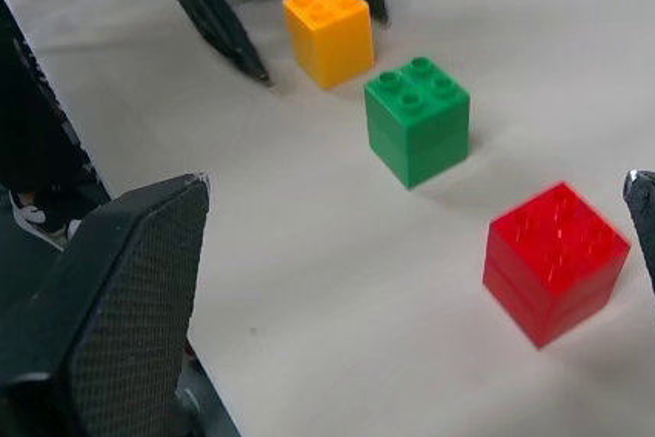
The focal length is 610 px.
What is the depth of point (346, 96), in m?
0.286
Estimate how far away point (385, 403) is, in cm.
18.4
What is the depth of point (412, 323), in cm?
20.1
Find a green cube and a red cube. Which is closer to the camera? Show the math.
Green cube: at (417, 106), depth ≈ 22.4 cm
Red cube: at (557, 257), depth ≈ 17.5 cm
Compare the depths: 17.5 < 22.4
Closer: red cube
